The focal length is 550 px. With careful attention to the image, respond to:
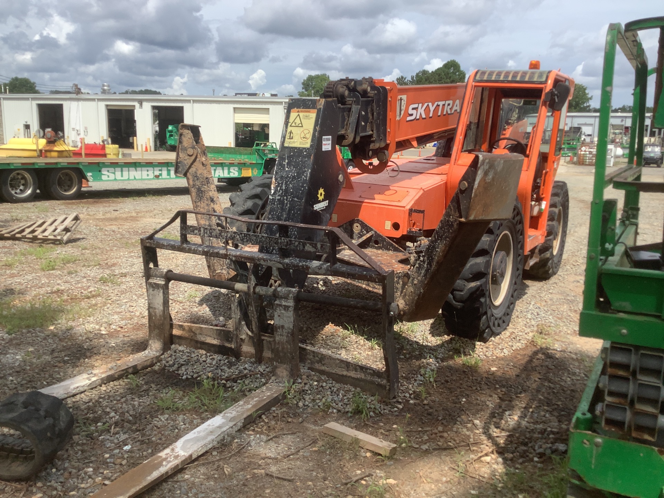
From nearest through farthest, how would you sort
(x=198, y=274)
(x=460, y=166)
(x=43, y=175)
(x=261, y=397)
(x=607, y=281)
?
(x=607, y=281) → (x=261, y=397) → (x=460, y=166) → (x=198, y=274) → (x=43, y=175)

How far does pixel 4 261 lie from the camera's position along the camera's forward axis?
25.2ft

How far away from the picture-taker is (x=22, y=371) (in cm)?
423

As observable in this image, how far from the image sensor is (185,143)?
4.77 meters

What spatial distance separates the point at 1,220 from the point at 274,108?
18.0 meters

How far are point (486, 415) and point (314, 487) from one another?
57.3 inches

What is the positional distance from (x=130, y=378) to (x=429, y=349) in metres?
2.49

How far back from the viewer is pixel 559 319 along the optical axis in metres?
5.96

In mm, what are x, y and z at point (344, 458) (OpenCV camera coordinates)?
(72, 1223, 3205)

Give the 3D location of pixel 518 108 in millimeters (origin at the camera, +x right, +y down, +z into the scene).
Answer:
(2142, -1621, 6324)

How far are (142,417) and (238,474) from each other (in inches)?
35.6

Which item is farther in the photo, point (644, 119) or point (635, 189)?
point (644, 119)

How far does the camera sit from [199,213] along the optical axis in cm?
404

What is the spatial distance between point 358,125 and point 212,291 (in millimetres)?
3057

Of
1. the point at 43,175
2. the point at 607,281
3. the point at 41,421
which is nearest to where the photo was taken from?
the point at 607,281

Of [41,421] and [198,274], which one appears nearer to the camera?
[41,421]

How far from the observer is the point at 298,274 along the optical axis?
4.20 m

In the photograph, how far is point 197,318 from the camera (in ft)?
18.2

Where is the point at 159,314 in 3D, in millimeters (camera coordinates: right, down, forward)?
(-1354, 519, 4328)

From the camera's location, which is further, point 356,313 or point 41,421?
point 356,313

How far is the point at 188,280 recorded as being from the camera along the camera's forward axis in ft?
13.7

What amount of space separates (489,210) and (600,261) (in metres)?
1.02

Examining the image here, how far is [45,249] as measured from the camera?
331 inches
